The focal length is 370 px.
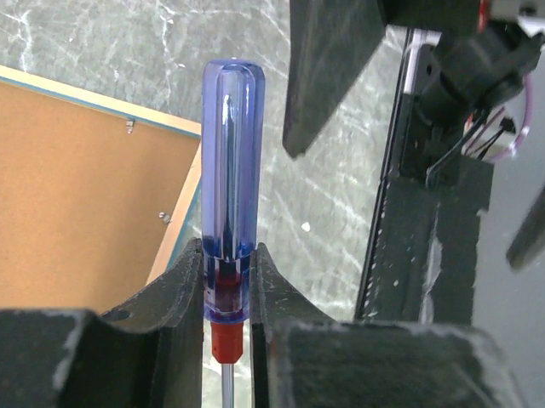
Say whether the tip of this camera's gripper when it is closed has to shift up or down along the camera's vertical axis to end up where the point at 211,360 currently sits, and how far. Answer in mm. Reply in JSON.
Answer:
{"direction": "down", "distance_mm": 142}

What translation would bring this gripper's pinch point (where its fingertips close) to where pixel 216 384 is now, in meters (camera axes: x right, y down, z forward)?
(-0.040, 0.164, 0.215)

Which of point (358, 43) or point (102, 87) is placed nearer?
point (358, 43)

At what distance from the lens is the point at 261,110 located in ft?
0.394

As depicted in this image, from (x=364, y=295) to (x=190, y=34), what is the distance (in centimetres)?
39.9

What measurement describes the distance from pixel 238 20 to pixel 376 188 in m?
0.296

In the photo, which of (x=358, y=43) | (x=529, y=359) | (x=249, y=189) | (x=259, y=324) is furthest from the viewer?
(x=529, y=359)

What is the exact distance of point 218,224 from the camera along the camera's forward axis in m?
0.126

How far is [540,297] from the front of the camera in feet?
1.388

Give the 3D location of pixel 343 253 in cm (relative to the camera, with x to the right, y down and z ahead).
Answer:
(7.9, 5.6, 41.9)

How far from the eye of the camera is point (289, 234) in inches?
16.52

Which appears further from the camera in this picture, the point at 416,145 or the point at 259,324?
the point at 416,145

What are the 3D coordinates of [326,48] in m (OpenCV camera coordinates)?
(0.021, -0.060, 0.144)

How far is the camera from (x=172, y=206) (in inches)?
15.99

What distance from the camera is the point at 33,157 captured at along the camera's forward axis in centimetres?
40.6

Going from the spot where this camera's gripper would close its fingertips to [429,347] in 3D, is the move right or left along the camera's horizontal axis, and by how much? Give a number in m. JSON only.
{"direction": "right", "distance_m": 0.030}

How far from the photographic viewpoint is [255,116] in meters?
0.118

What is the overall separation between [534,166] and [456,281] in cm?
18.8

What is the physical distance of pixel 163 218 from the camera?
1.313ft

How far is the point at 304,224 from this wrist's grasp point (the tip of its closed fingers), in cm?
28.1

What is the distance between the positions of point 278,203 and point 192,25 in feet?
0.907

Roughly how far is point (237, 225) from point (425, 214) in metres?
0.367

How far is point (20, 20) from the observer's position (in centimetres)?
46.9

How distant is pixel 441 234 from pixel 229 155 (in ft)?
1.249

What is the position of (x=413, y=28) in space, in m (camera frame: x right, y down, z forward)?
(0.063, -0.079, 0.169)

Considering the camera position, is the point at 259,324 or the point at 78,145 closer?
the point at 259,324

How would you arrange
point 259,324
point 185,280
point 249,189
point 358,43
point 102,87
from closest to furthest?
point 259,324 → point 185,280 → point 249,189 → point 358,43 → point 102,87
